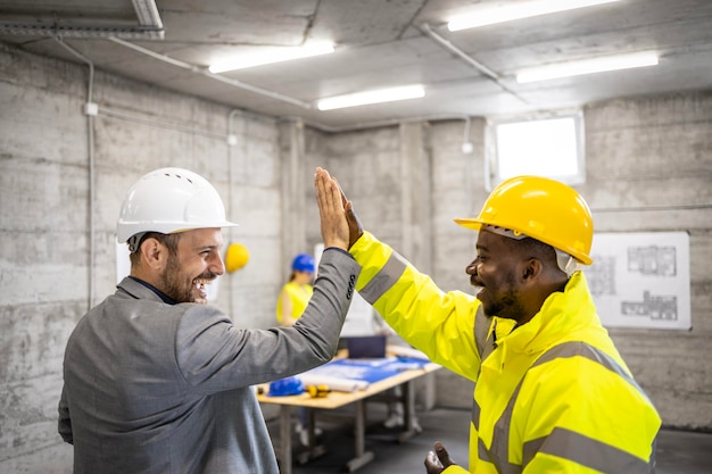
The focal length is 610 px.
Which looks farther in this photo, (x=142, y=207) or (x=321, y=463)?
(x=321, y=463)

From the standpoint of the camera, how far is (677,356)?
703cm

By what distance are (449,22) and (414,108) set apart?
121 inches

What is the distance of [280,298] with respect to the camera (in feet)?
22.5

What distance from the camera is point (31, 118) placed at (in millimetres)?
5086

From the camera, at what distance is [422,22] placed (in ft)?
14.9

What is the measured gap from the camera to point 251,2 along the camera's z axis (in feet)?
13.4

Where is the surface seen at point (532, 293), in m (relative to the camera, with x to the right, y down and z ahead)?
(0.55, 0.18, 1.90)

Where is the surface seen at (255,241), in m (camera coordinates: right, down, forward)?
(-1.26, 0.06, 7.62)

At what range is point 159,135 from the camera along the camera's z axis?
6336 millimetres

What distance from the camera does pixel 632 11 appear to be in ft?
14.3

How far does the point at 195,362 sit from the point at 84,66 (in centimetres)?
473

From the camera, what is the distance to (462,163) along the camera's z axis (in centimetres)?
820

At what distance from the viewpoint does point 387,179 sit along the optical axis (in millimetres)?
8625

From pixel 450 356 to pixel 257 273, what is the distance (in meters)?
5.57

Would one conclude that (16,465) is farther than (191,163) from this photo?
No

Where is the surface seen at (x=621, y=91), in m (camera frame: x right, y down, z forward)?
(3.01, -1.65, 6.89)

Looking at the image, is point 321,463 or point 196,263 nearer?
point 196,263

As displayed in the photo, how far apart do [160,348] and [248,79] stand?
15.7 feet

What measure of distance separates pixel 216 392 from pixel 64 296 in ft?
13.3

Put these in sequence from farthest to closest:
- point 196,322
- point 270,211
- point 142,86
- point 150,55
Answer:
point 270,211 → point 142,86 → point 150,55 → point 196,322

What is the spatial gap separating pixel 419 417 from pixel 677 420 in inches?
118

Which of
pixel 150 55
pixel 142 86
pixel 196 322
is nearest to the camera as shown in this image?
pixel 196 322
